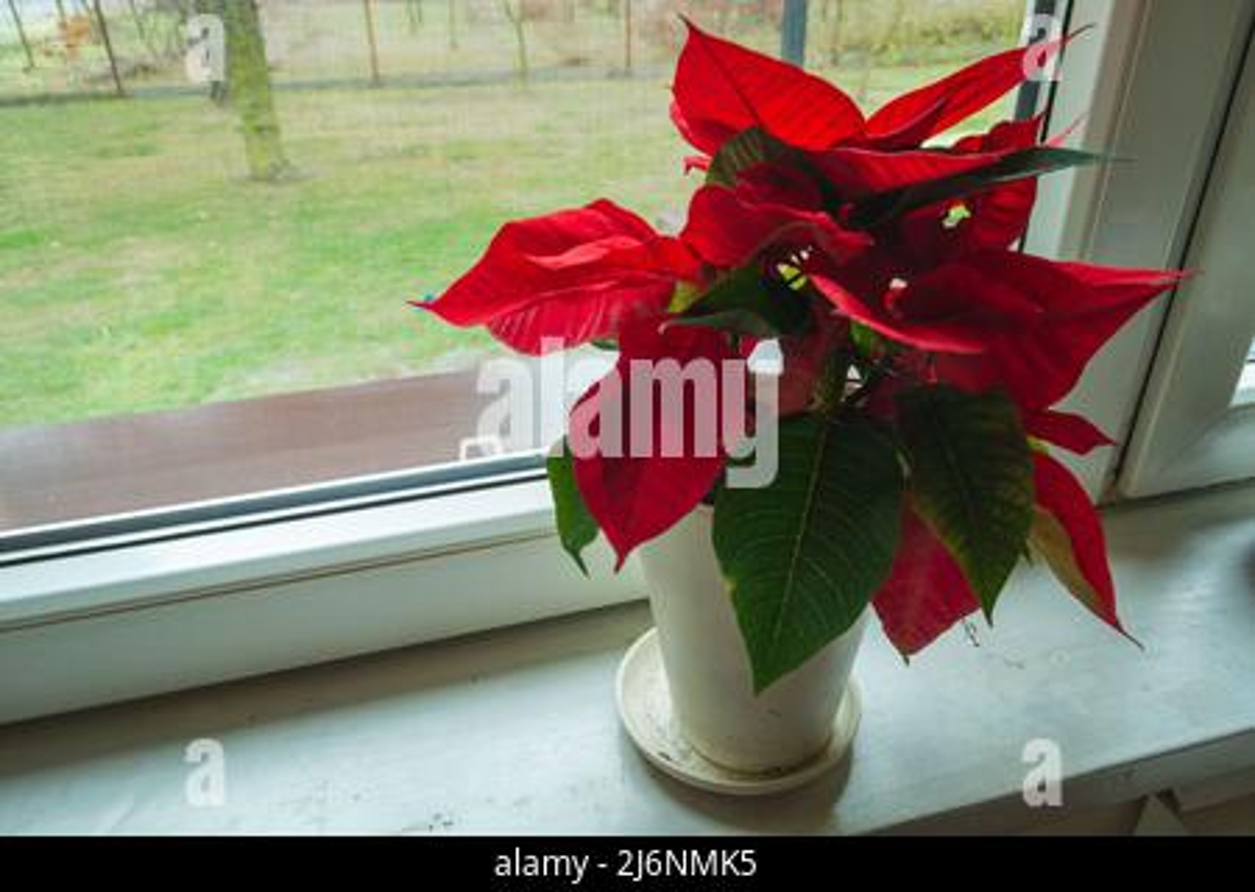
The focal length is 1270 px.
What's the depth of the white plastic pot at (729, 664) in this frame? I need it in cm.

69.4

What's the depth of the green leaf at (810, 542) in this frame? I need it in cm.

56.2

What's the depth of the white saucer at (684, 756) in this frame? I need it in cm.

77.3

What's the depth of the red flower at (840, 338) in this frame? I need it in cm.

60.5

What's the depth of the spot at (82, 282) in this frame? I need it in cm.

75.8

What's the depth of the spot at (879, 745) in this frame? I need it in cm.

81.5

